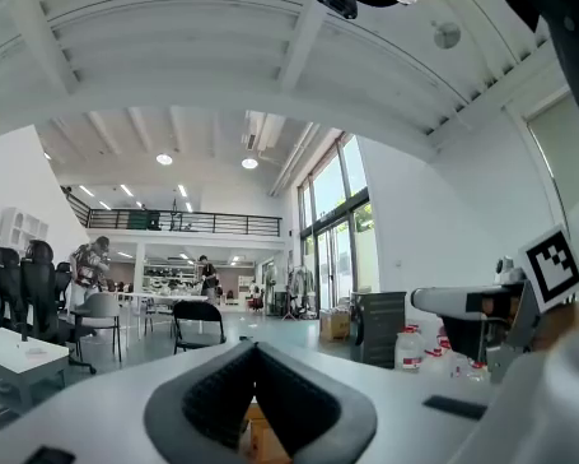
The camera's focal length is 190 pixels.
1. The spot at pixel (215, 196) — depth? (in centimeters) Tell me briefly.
The spot at pixel (215, 196) has a depth from the camera of 665.2 centimeters.
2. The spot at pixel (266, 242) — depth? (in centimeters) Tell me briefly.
The spot at pixel (266, 242) has a depth from the camera of 644.5 centimeters.
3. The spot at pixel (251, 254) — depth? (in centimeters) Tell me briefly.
The spot at pixel (251, 254) has a depth from the camera of 656.4 centimeters.
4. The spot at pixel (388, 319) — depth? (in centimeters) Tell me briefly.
The spot at pixel (388, 319) has a depth from the camera of 187.2 centimeters.
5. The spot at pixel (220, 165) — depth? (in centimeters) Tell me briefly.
The spot at pixel (220, 165) has a depth from the camera of 673.1 centimeters.
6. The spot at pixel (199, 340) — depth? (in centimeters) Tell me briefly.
The spot at pixel (199, 340) has a depth from the camera of 140.1 centimeters.
